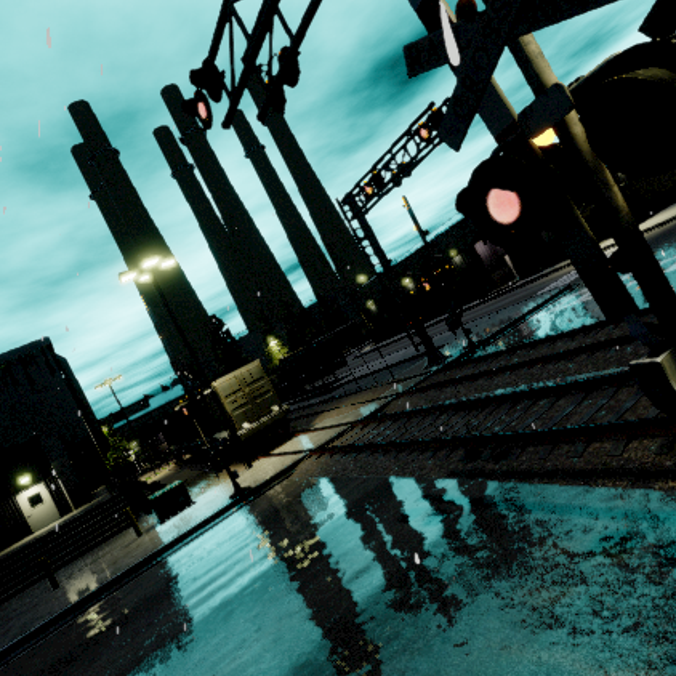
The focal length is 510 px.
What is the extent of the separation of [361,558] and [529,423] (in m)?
4.26

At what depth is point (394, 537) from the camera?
874 cm

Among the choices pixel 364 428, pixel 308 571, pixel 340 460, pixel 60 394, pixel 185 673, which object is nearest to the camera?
pixel 185 673

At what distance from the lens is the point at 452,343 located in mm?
28150

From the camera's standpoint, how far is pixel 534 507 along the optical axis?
7294 millimetres

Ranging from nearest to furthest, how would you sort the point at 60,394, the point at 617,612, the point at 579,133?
the point at 579,133
the point at 617,612
the point at 60,394

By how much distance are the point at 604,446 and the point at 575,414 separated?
6.37ft

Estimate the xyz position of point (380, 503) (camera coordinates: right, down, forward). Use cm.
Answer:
(88, 340, 1065)

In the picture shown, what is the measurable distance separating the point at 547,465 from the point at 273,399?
18458 millimetres

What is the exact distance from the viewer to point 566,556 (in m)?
5.87

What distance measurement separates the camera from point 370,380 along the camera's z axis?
35.5 metres

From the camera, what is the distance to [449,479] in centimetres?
995

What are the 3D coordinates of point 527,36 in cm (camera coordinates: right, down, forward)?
(135, -214, 354)

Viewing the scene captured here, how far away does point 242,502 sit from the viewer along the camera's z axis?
17.4m

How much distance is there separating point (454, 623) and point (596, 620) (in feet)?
5.23

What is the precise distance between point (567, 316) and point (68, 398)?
141ft

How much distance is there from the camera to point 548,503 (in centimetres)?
717

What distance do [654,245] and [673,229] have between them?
362cm

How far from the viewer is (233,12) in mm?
7972

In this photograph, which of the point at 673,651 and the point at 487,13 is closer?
the point at 487,13

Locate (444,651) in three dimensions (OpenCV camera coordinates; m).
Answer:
(1.11, 3.26, 5.44)

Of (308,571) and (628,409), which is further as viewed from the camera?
(308,571)

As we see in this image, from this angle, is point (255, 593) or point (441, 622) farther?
point (255, 593)
